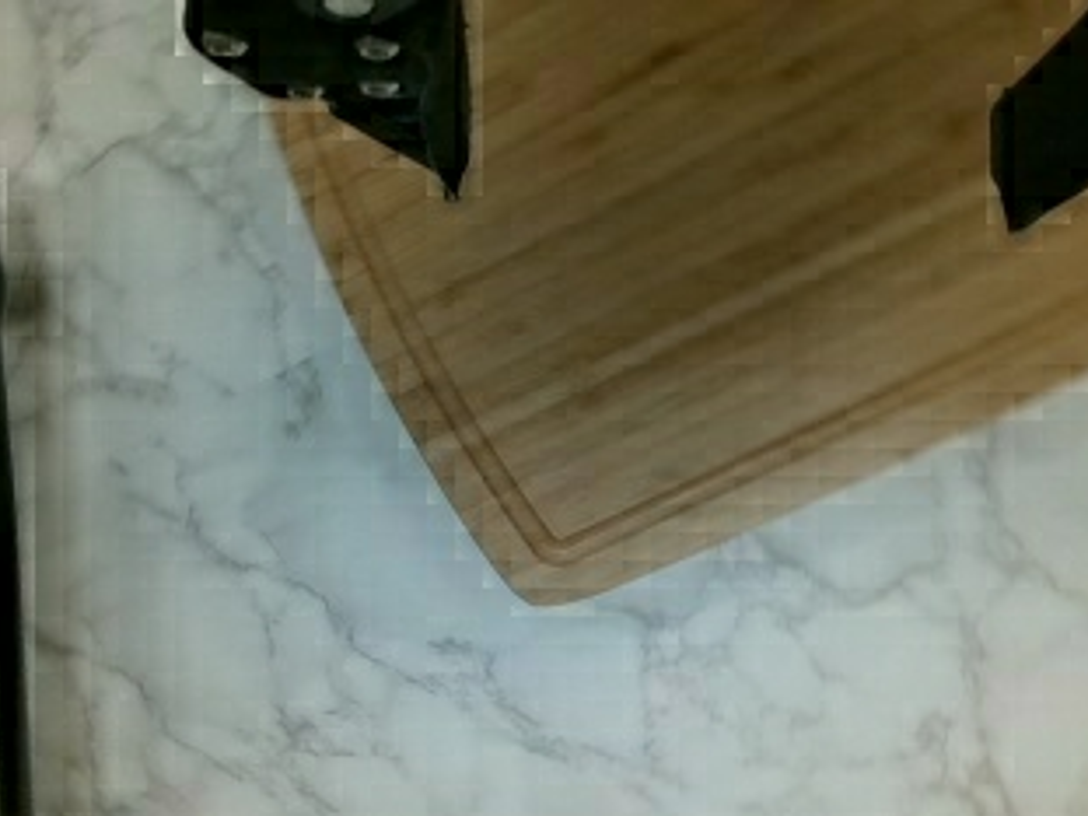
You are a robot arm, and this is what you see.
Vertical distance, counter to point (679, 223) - 15 mm
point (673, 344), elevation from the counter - 16 mm
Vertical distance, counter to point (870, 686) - 0 mm
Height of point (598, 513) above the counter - 17 mm
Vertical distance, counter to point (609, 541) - 15 mm
